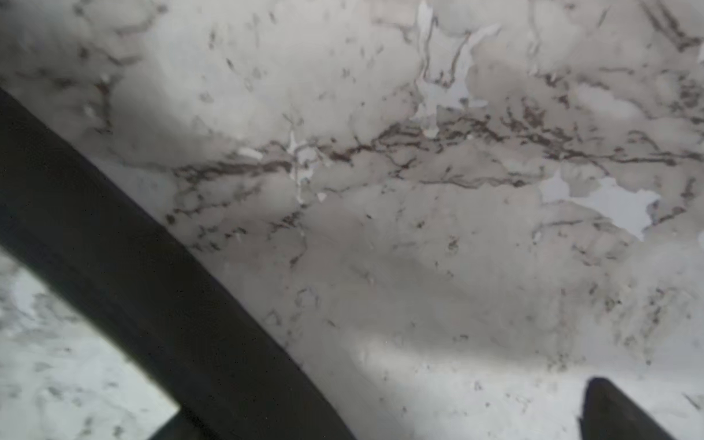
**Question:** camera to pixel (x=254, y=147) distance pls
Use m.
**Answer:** I'd estimate 0.104 metres.

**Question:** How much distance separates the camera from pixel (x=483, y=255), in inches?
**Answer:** It's 4.2 inches away.

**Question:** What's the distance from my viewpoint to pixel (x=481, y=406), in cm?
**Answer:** Approximately 11.8 centimetres.

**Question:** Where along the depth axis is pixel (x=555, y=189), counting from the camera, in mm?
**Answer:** Its depth is about 99 millimetres.

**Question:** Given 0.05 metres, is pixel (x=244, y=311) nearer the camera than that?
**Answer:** No.

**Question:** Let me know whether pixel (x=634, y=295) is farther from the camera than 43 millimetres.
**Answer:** Yes.

